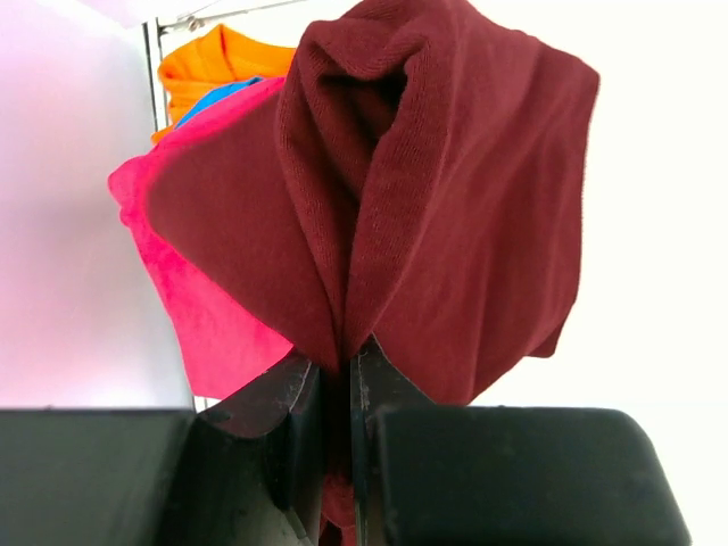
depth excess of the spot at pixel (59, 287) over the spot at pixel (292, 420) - 11 inches
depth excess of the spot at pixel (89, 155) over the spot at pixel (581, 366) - 2 inches
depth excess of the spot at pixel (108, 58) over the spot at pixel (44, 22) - 2 inches
